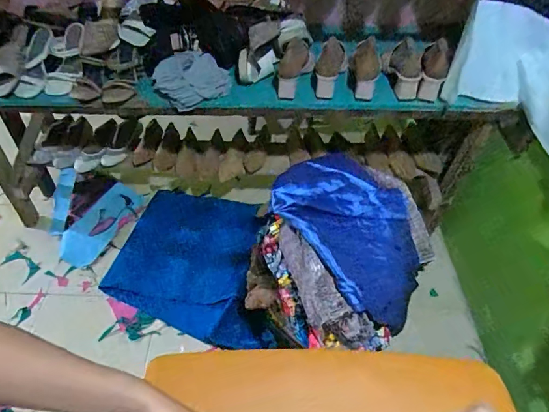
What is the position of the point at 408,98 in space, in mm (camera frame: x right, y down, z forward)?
(338, -275, 1051)

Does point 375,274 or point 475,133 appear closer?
point 375,274

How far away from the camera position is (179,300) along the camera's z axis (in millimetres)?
1317

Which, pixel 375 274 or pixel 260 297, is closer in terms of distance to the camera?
pixel 375 274

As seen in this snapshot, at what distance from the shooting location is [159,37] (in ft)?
3.669

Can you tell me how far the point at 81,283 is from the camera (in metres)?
1.363

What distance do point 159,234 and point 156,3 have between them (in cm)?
79.4

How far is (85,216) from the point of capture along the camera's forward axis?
1.462m

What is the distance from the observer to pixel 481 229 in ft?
4.369

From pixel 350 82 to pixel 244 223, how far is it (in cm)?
65.9

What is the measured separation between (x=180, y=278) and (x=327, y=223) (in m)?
0.734

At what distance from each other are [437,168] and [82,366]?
1307mm

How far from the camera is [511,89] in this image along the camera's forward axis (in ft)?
3.313

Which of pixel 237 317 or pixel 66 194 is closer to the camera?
pixel 237 317

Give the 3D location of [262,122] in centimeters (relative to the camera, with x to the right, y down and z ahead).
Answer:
(-4.8, -31.6, 151.2)

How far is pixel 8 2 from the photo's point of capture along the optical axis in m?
1.177

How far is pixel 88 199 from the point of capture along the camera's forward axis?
1571 mm

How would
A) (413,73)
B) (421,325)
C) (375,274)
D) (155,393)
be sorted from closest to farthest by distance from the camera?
1. (155,393)
2. (375,274)
3. (413,73)
4. (421,325)

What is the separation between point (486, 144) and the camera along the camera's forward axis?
1.179 m

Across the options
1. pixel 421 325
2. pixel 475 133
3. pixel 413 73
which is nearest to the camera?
pixel 413 73

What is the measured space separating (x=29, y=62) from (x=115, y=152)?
0.407 m

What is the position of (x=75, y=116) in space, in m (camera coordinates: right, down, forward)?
(-0.738, -0.333, 1.436)

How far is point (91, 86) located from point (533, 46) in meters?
1.097
